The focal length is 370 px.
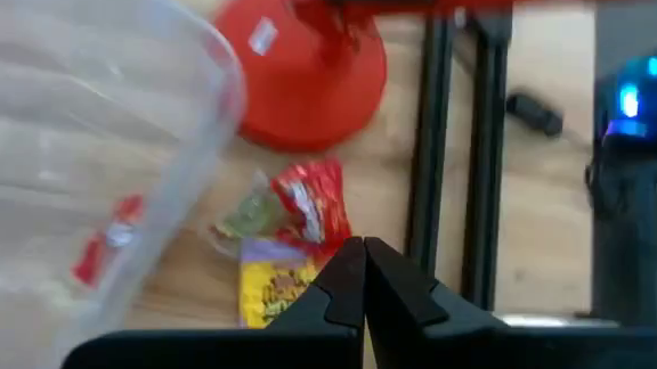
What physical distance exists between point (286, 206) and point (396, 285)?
21.7 centimetres

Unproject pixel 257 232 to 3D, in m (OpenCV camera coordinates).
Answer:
(-0.055, 0.038, 0.286)

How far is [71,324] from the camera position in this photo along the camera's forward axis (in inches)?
9.98

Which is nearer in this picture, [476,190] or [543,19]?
[476,190]

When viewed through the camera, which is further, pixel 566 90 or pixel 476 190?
pixel 566 90

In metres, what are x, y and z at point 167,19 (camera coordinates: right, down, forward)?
(-0.131, -0.133, 0.300)

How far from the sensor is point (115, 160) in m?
0.28

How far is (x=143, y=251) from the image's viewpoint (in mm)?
269

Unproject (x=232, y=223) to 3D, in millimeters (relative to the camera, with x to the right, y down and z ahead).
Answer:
(-74, 30, 284)

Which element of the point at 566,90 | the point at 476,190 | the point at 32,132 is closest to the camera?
the point at 32,132

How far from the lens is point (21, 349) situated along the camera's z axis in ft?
0.81

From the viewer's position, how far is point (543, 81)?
1.175 feet

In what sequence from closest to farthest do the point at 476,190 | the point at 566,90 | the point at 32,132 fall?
the point at 32,132
the point at 476,190
the point at 566,90

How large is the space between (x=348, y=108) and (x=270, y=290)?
0.15 metres

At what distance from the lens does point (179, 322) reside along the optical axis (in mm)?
267

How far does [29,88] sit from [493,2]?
31.6 centimetres

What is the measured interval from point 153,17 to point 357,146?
195 mm

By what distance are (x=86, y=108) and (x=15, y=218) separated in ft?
0.30

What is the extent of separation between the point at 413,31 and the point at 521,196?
0.18 m

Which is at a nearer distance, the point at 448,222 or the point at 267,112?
the point at 267,112

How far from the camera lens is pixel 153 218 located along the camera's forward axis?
27.4cm

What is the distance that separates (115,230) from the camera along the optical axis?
26.8 centimetres

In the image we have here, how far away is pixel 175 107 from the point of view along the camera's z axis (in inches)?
11.41
